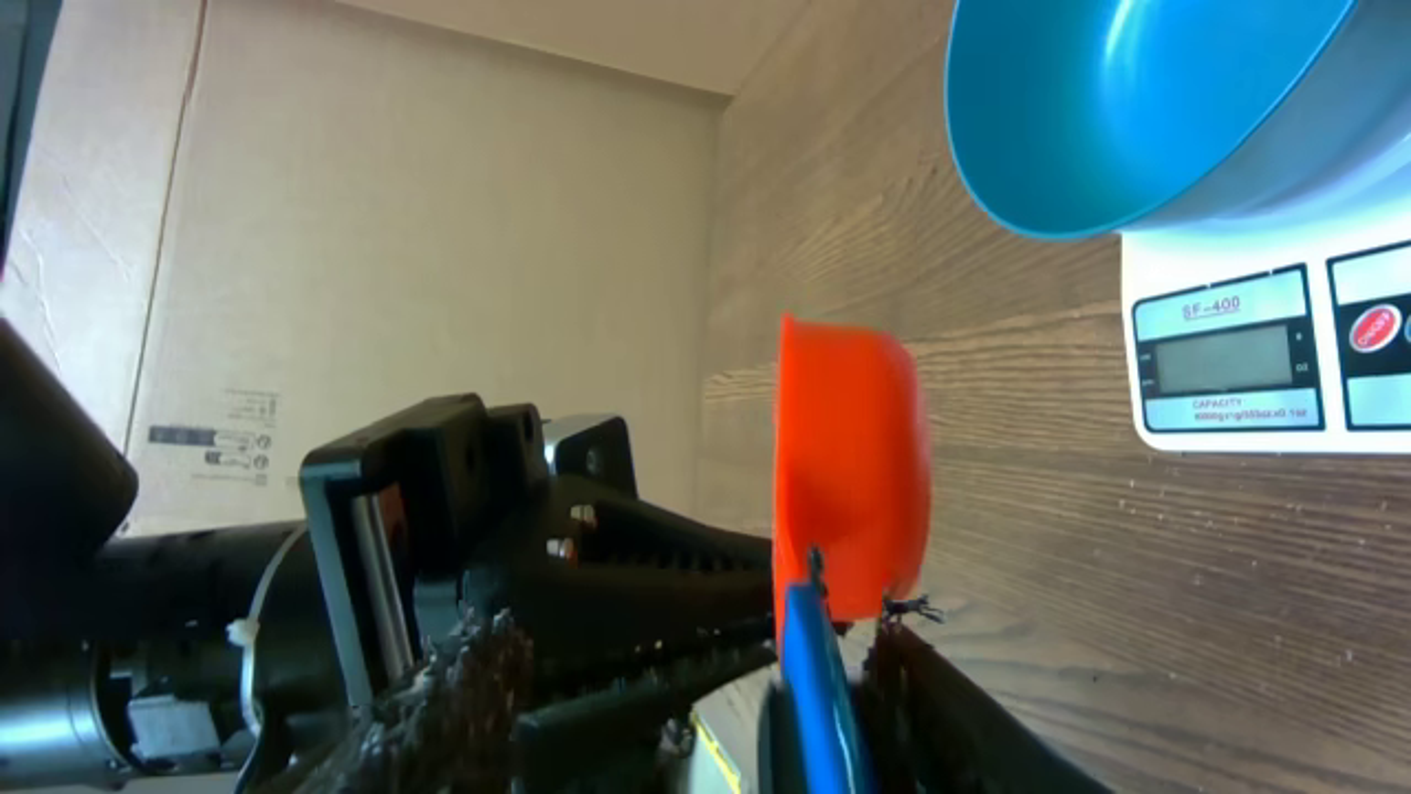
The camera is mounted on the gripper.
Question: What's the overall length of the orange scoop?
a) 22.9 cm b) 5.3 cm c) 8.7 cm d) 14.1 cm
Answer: b

